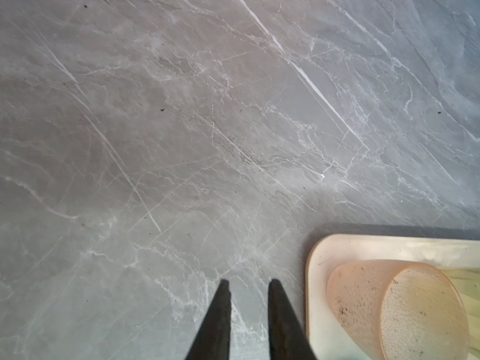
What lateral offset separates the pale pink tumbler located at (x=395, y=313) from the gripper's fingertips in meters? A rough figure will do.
Maybe 0.13 m to the right.

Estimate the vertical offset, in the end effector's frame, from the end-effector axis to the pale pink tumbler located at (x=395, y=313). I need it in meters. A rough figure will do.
Roughly 0.12 m down.

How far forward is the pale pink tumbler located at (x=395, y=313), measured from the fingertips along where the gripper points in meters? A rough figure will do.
Roughly 0.07 m ahead of the tips.

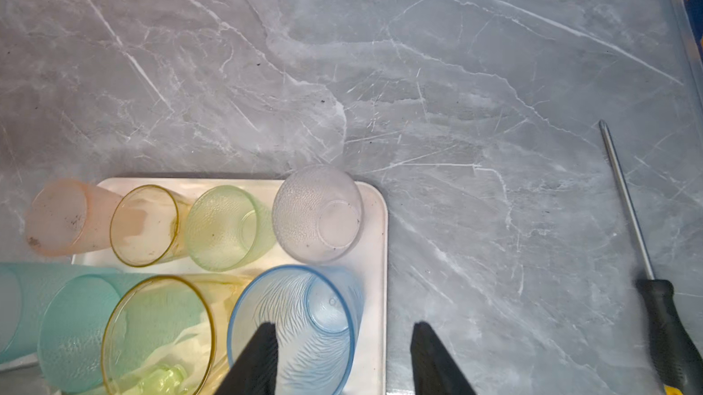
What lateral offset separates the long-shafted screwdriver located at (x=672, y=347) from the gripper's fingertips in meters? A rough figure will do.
Maybe 0.27 m to the right.

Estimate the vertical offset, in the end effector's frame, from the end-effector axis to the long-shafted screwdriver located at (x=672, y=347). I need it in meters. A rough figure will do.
Roughly 0.15 m down.

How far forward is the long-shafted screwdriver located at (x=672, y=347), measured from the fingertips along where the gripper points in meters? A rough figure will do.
Roughly 0.10 m ahead of the tips.

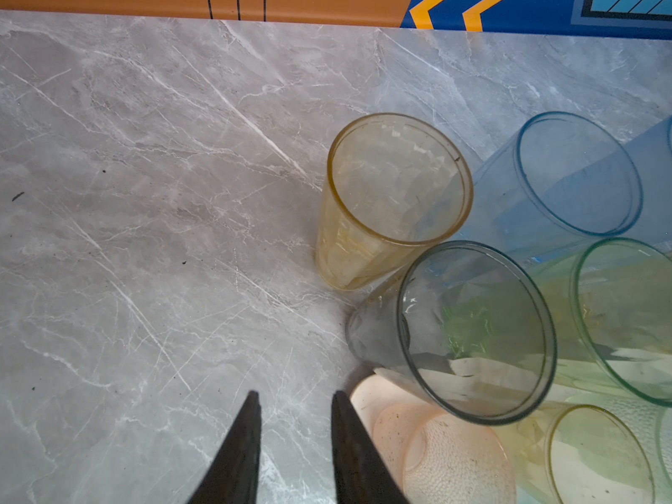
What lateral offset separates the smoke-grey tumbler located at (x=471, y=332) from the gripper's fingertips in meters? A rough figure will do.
Maybe 0.12 m to the right.

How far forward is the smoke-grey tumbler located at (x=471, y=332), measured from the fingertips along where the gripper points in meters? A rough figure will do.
Roughly 0.09 m ahead of the tips.

